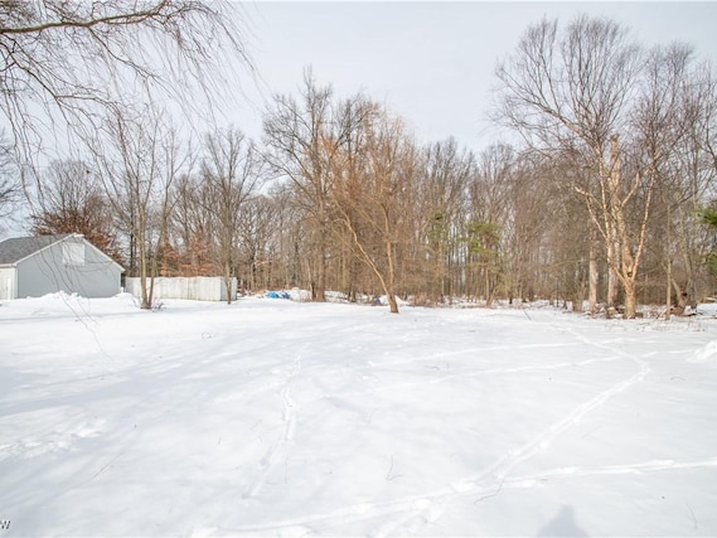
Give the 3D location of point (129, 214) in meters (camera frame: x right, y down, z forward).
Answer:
(-9.89, -2.33, 15.24)

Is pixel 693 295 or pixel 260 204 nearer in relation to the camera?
pixel 693 295

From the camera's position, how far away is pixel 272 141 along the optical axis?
892 inches

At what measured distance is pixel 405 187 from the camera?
1331 cm

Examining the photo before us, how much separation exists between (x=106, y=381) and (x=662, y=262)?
20720 millimetres

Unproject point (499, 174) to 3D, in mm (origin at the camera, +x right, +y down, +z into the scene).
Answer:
(9731, -6581, 25849)

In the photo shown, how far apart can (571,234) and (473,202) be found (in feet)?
40.0

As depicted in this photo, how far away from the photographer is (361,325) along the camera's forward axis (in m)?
9.22

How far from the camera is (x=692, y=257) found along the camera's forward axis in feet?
52.5

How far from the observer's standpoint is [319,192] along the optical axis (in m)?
21.8

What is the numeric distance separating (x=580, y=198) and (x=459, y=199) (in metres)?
14.7

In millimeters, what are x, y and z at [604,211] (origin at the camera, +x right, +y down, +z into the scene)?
(8384, -1992, 12915)

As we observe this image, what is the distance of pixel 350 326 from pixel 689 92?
14803mm

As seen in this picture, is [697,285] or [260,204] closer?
[697,285]

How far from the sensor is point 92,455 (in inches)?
88.9

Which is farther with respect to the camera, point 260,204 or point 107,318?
point 260,204

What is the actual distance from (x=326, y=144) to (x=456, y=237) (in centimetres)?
1440

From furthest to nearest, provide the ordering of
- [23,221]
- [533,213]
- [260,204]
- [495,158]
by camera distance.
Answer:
[260,204] > [495,158] > [533,213] > [23,221]

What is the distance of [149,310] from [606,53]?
19.9m

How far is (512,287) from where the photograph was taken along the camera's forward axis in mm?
23532

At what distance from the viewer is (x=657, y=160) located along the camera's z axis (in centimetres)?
1224

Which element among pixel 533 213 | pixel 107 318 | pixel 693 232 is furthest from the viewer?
pixel 533 213

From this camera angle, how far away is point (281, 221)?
36364 mm
